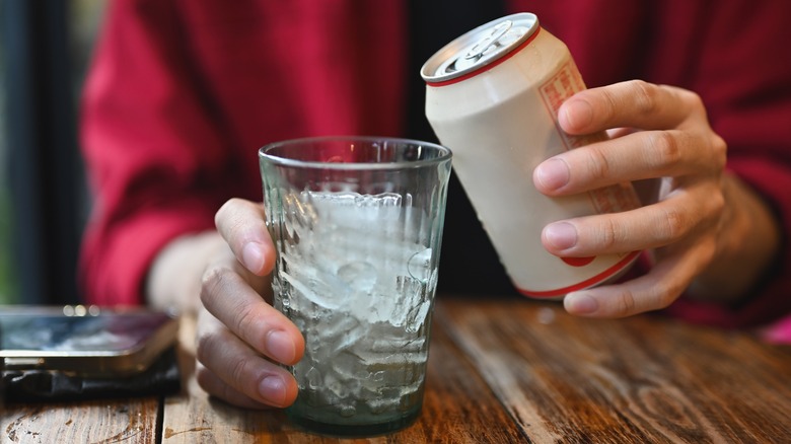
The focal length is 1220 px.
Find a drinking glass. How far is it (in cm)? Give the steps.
Location: (356, 273)
Opposite edges: (352, 137), (362, 435)
Apparent size = √((362 - 352)² + (435 - 137)²) = 298 px
Real size ≈ 12.2 cm
Depth = focal length × real size / apparent size = 1220 × 12.2 / 298 = 49.9 cm
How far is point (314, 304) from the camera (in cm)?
49.6
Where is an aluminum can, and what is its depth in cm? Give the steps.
Location: (512, 141)
Opposite edges: (478, 27), (567, 291)
Apparent size = √((567 - 478)² + (291 - 27)²) = 279 px
Real size ≈ 11.7 cm
Depth = focal length × real size / apparent size = 1220 × 11.7 / 279 = 51.2 cm
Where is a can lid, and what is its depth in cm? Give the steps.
Location: (479, 47)
Opposite edges: (422, 76), (537, 17)
Apparent size = √((537 - 422)² + (76 - 17)²) = 129 px
Real size ≈ 5.6 cm
Depth = focal length × real size / apparent size = 1220 × 5.6 / 129 = 53.0 cm
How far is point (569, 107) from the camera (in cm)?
50.1
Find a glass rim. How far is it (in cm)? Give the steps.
Location: (352, 166)
Opposite edges: (259, 152), (451, 154)
Apparent size = √((451 - 259)² + (154 - 152)²) = 192 px
Real size ≈ 8.0 cm
Depth = focal length × real size / apparent size = 1220 × 8.0 / 192 = 50.8 cm
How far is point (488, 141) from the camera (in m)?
0.50
